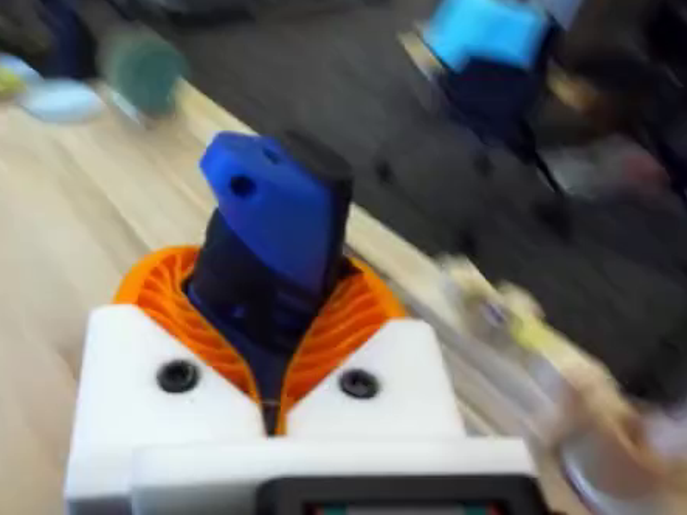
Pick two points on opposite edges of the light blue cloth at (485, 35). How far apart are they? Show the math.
Actual size: about 36.7 cm
Opposite edges: (434, 15), (535, 55)
Apparent size = sqrt((535 - 434)^2 + (55 - 15)^2) = 109 px
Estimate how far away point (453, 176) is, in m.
2.543
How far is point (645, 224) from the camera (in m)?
2.330
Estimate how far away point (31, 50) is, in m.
2.337
